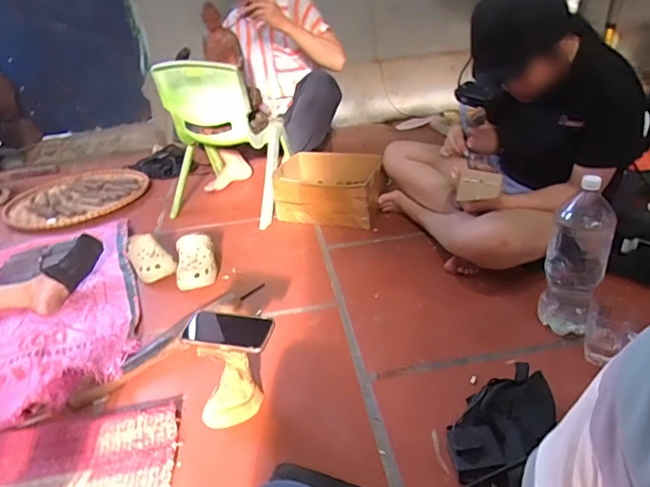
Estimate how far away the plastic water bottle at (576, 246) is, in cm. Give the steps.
Endpoints: (598, 175), (557, 334)
True size ≈ 32.4 cm
Size in the image = sqrt((598 - 557)^2 + (334 - 175)^2) = 164 px
Focal length ≈ 470 px
Distance from the camera = focal length * true size / size in the image = 470 * 32.4 / 164 = 92.9 cm
